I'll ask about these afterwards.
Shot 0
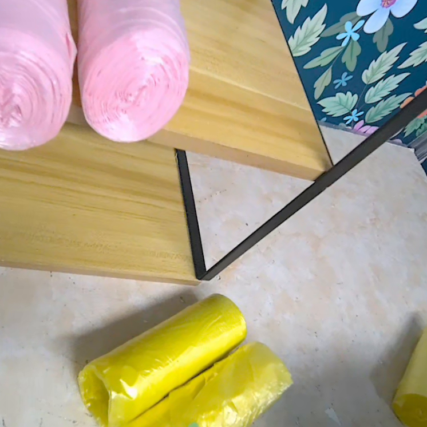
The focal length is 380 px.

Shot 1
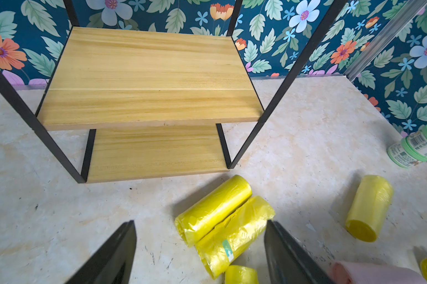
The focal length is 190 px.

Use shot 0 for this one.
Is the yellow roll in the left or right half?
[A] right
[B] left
[B]

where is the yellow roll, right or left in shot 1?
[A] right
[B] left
[A]

